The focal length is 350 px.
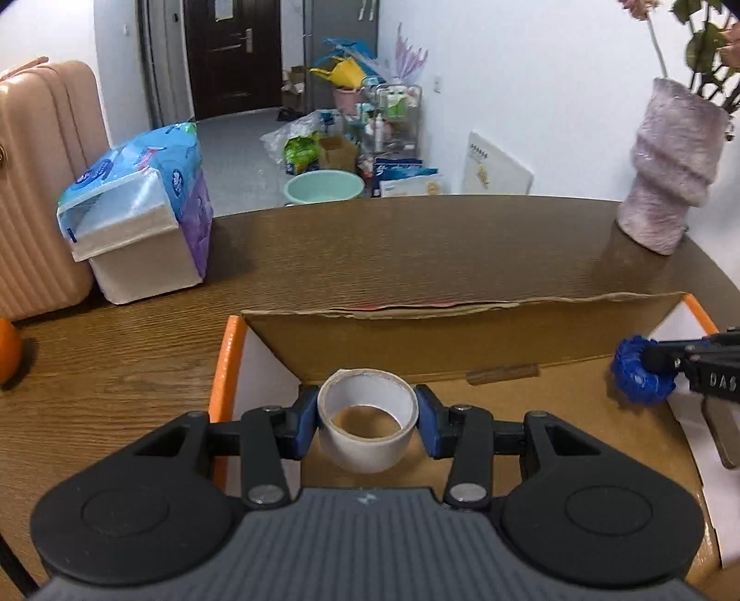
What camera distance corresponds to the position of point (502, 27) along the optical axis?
0.818 m

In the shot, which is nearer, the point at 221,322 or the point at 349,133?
the point at 221,322

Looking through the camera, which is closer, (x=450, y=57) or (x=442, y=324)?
(x=442, y=324)

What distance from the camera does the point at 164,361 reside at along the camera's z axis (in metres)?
0.221

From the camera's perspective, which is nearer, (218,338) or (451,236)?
(218,338)

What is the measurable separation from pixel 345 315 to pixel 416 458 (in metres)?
0.090

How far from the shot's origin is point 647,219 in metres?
0.347

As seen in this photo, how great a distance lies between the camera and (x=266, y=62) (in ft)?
10.752

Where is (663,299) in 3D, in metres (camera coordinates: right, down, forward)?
(0.233, -0.007, 0.198)

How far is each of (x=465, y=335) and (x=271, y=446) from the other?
0.142 meters

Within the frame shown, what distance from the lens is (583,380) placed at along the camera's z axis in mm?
216

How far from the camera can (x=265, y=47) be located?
10.284 ft

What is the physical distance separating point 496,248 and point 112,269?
35.7 centimetres

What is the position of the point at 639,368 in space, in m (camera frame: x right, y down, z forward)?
(0.180, 0.040, 0.175)

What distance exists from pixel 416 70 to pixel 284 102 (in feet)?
7.973

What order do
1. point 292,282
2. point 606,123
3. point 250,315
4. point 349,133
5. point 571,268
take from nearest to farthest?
point 250,315 < point 292,282 < point 571,268 < point 606,123 < point 349,133

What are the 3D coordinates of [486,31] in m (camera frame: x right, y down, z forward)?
(0.432, -1.013, 0.906)

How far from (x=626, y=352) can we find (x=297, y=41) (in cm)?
451.1

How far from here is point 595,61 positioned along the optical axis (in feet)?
1.781

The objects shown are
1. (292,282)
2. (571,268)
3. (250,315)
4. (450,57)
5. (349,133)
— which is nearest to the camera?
(250,315)

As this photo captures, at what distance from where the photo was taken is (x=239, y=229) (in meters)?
0.342

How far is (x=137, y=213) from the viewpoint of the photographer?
0.200 meters

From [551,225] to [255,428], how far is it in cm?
40.9
